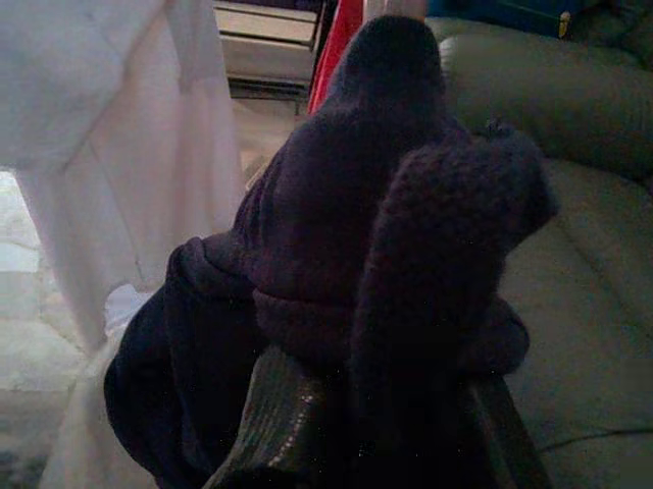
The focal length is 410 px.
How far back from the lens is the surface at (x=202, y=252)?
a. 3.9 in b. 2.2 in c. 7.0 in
a. 3.9 in
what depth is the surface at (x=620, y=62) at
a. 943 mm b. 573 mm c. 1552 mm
a. 943 mm
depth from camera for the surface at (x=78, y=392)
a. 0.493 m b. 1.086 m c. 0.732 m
c. 0.732 m
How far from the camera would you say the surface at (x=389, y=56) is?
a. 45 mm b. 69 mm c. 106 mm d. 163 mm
b. 69 mm
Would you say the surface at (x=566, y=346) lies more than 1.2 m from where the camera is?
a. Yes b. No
b. No
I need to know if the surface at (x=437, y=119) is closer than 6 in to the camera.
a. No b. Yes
b. Yes
